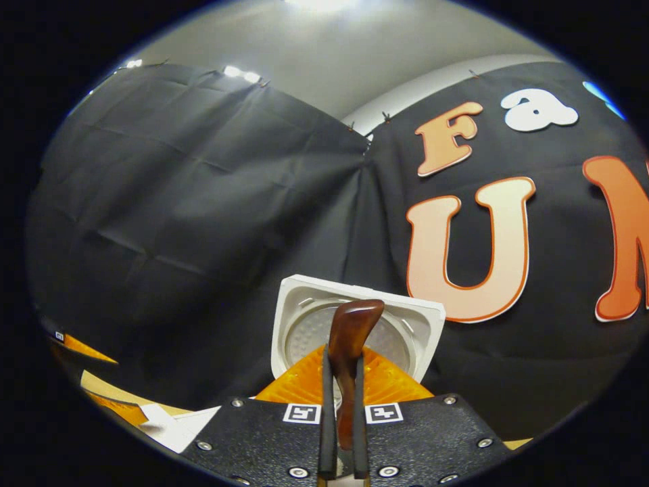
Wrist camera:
**Question:** How far does the spot at (x=386, y=242) lie from the point of view of this shot (millimeters)?
**Answer:** 602 millimetres

**Question:** The spot at (x=318, y=199) or the spot at (x=164, y=245): which one is nearer the camera?
**Answer:** the spot at (x=164, y=245)

**Question:** Camera distance of the spot at (x=326, y=124) (millimeters)?
**Answer:** 889 millimetres

